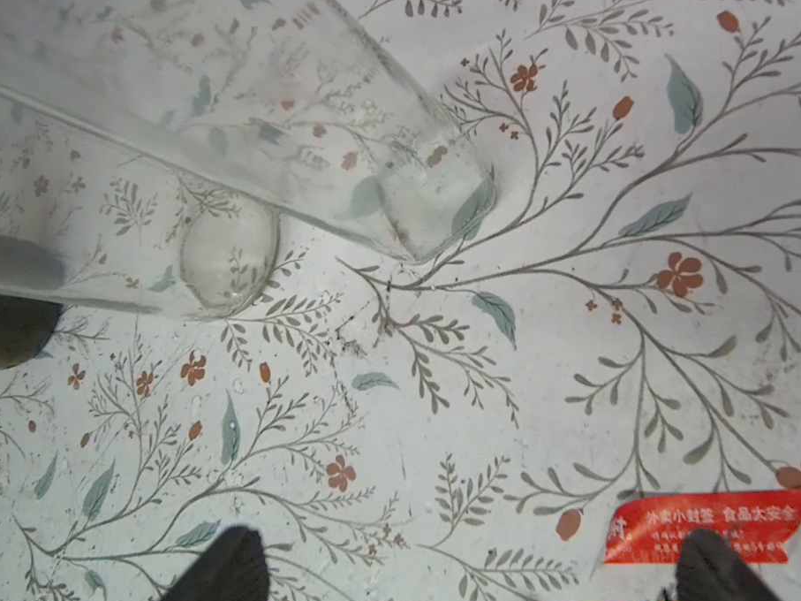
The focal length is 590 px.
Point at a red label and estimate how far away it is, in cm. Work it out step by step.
Pixel: (756, 521)
Edge pixels: (608, 527), (798, 526)
Size in pixels = sqrt((798 - 608)^2 + (527 - 526)^2) = 190 px
True size ≈ 6.1 cm
Depth = focal length * true size / size in pixels = 590 * 6.1 / 190 = 18.9 cm
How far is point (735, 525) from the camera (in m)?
0.198
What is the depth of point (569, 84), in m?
0.261
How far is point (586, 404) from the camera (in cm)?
22.7
